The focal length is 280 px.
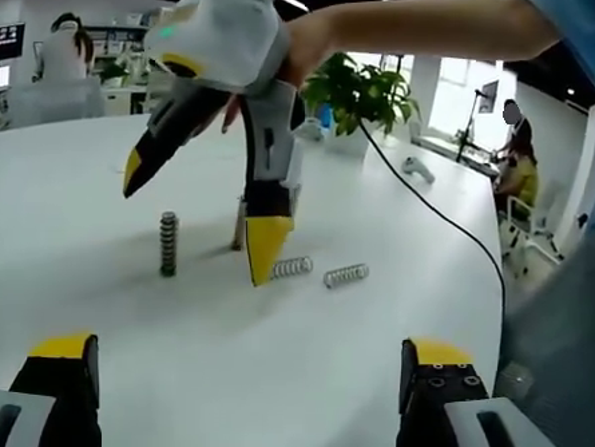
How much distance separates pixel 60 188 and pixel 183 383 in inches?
13.93

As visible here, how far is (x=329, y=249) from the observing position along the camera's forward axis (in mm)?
335

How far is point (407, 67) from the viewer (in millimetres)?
4811

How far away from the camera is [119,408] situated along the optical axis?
0.368 feet

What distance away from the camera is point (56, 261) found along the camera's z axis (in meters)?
0.190

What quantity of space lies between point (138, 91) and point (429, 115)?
5066 mm

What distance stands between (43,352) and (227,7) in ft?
0.577

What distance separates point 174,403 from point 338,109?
2.672 feet

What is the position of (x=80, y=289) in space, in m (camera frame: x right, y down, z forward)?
(-0.174, 0.058, 0.176)

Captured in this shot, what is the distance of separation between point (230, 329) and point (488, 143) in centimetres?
320.9

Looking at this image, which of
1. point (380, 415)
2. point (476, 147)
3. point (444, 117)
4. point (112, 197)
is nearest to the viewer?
point (380, 415)

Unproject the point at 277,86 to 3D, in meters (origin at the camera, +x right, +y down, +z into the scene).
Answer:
(-0.011, -0.089, 0.169)

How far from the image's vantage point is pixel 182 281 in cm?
22.6

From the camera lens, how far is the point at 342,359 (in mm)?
194

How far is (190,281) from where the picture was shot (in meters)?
0.229

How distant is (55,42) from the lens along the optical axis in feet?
3.929

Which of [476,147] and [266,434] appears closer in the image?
[266,434]

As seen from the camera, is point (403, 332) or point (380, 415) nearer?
point (380, 415)

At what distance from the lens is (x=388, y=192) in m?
0.614

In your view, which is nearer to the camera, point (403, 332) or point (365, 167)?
point (403, 332)

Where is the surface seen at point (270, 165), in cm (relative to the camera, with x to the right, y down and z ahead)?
(-1.6, -3.6, 17.2)

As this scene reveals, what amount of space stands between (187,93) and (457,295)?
0.359 metres

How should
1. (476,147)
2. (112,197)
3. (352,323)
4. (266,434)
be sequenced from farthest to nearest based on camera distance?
(476,147) → (112,197) → (352,323) → (266,434)
